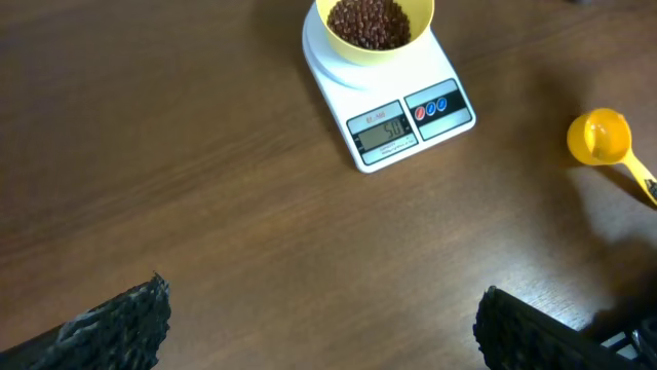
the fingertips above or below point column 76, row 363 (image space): Above.
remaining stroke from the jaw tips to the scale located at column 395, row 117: 29.9 centimetres.
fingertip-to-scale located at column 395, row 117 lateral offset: Right by 7.5 centimetres.
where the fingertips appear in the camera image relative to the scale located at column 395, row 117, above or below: Below.
